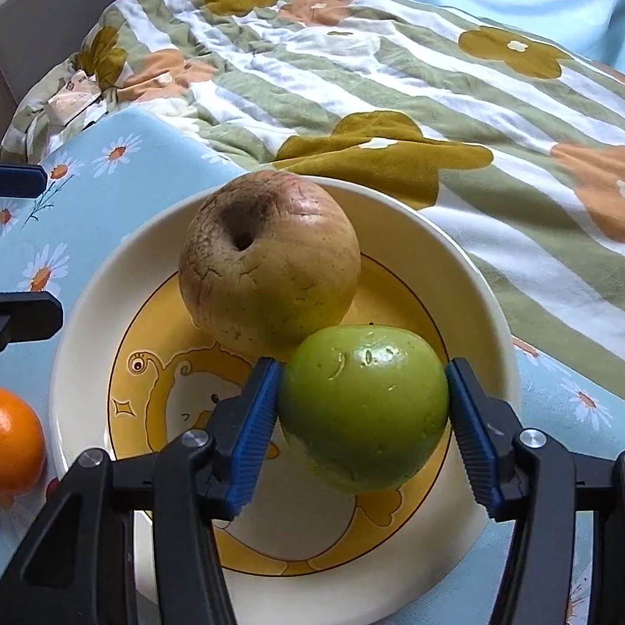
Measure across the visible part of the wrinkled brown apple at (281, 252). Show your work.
Real size ≈ 6.6 cm
Edges: (192, 317), (342, 210)
Size in pixels = √((342 − 192)² + (317 − 210)²) = 184 px
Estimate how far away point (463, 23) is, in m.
0.764
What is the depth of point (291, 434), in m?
0.103
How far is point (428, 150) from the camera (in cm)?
47.4
